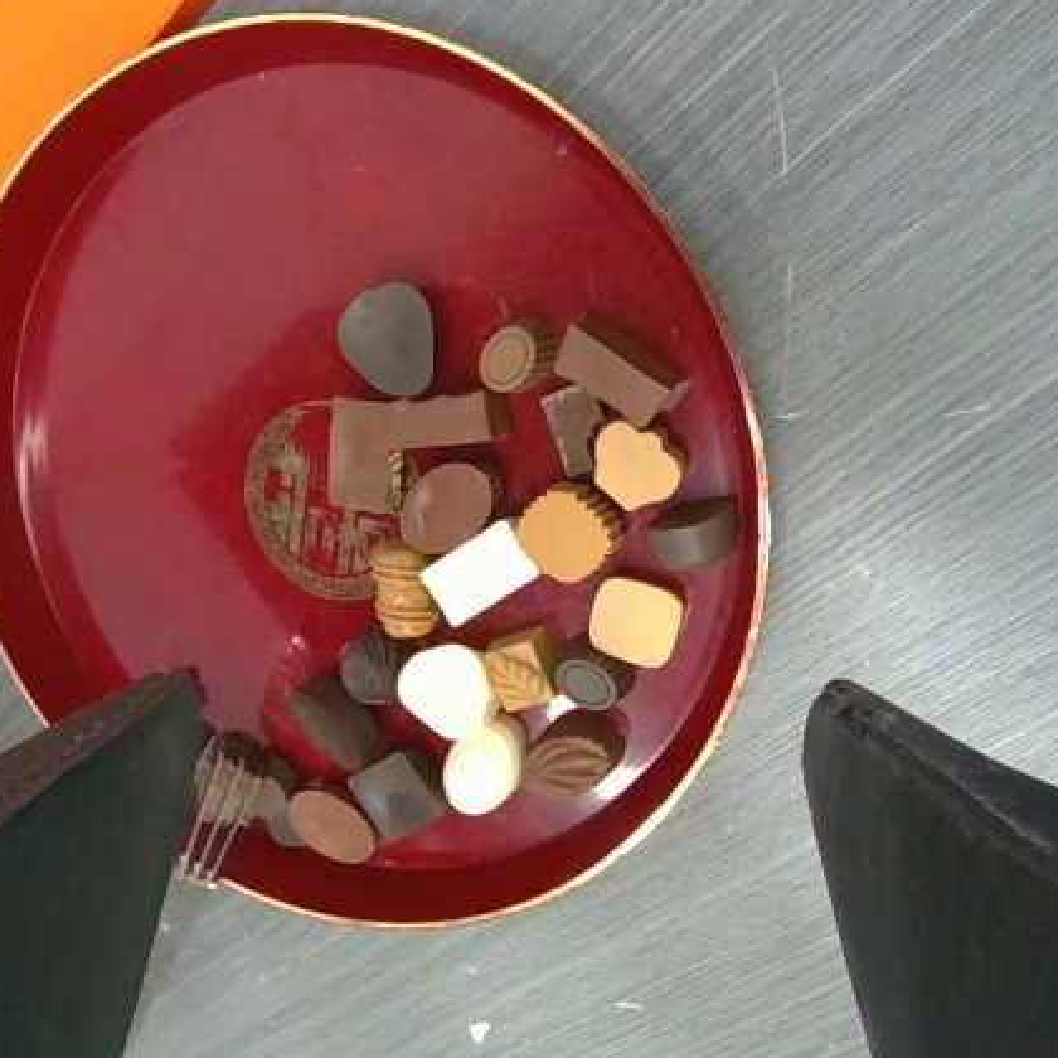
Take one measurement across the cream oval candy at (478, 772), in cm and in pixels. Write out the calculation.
Actual size ≈ 3.3 cm
Edges: (446, 793), (526, 743)
Size in pixels = √((526 - 446)² + (793 - 743)²) = 94 px
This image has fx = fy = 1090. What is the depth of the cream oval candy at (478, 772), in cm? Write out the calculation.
Distance from the camera = focal length × actual size / size in pixels = 1090 × 3.3 / 94 = 38.3 cm
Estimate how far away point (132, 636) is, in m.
0.426
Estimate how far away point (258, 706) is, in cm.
41.2
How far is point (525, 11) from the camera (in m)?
0.316
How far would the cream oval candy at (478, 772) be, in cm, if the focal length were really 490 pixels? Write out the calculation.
Distance from the camera = focal length × actual size / size in pixels = 490 × 3.3 / 94 = 17.2 cm
